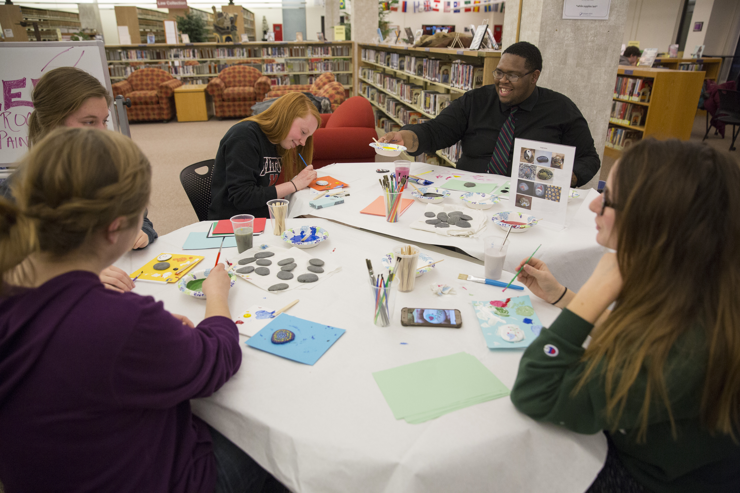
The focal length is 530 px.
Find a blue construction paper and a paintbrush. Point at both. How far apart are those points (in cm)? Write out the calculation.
Blue construction paper: pixel (303, 340), depth ≈ 114.8 cm
Paintbrush: pixel (486, 281), depth ≈ 137.5 cm
Gap across the image ≈ 45.8 cm
Depth gap = 137.5 - 114.8 = 22.7 cm
Total distance = sqrt(gap across the image^2 + depth gap^2) = sqrt(45.8^2 + 22.7^2) = 51.1 cm
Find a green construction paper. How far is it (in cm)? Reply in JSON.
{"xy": [438, 386], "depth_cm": 102.6}
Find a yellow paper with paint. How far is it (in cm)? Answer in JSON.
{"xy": [167, 269], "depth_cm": 143.8}
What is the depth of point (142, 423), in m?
0.91
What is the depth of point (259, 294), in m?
1.32
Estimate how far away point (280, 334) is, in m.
1.15
